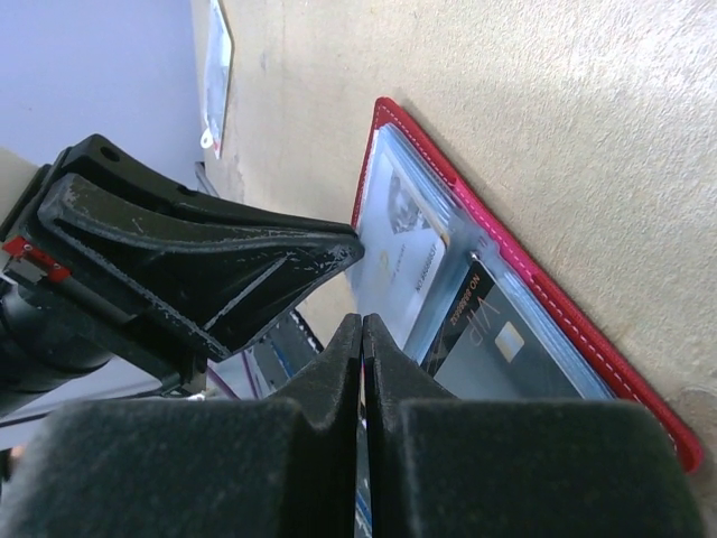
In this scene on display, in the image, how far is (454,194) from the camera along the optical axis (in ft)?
0.489

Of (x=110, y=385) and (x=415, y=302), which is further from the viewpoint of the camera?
(x=110, y=385)

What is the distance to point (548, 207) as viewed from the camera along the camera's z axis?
0.125m

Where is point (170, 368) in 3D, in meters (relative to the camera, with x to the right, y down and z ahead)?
(-0.084, 0.040, 0.188)

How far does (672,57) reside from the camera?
0.091 metres

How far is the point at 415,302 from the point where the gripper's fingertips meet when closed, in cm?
3.0

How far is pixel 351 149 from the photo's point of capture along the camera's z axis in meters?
0.230

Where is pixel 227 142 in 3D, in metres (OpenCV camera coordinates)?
(-0.156, -0.149, 0.495)

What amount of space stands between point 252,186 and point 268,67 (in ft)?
0.411

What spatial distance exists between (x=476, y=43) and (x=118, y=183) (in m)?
0.143

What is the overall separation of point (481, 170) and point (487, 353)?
61 mm

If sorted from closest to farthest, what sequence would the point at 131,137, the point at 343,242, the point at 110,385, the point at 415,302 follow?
1. the point at 415,302
2. the point at 343,242
3. the point at 131,137
4. the point at 110,385

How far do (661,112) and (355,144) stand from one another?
0.492ft

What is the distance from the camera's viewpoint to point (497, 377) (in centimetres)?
14.2

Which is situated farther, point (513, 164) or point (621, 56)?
point (513, 164)

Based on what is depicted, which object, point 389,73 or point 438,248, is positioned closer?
point 438,248

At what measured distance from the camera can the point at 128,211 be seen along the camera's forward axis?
0.162 metres

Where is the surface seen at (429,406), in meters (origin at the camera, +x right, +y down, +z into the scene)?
(0.005, 0.010, 0.034)

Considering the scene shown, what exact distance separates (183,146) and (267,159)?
38.7 cm

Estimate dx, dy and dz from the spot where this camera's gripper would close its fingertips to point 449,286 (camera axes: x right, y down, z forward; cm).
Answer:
(3.1, -1.2, 0.5)

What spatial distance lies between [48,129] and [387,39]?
1.996 ft

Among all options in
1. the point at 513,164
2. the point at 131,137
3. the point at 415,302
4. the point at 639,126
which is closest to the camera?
the point at 639,126

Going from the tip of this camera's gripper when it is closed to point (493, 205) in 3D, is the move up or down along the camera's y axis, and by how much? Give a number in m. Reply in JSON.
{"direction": "up", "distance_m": 0.039}

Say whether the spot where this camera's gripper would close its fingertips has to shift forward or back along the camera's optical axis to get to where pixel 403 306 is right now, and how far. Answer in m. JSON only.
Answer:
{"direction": "forward", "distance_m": 0.031}

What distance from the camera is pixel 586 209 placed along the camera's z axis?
0.376 ft

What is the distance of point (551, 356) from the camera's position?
121 millimetres

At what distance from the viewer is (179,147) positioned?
2.226 ft
